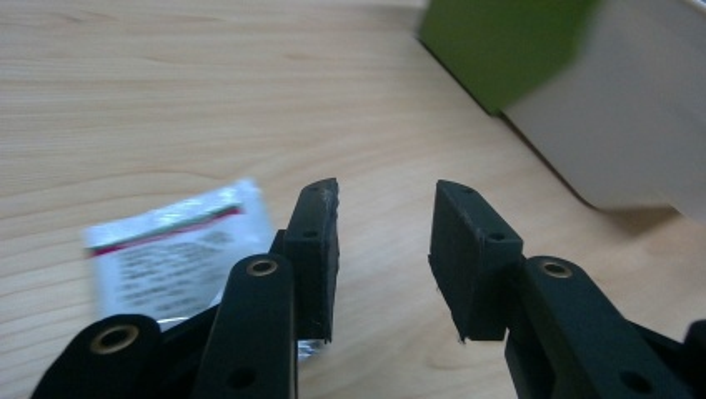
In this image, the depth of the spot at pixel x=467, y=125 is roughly 263 millimeters.
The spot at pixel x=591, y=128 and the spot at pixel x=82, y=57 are 309 millimeters apart.
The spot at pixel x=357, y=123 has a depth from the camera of 234 millimeters.
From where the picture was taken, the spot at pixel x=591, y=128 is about 221 millimeters away.
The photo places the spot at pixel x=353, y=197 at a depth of 193 millimeters.
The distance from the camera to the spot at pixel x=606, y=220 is 233 millimeters.
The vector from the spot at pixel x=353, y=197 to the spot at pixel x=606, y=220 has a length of 170 millimeters.
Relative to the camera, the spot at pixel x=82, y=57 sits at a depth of 211 millimeters.
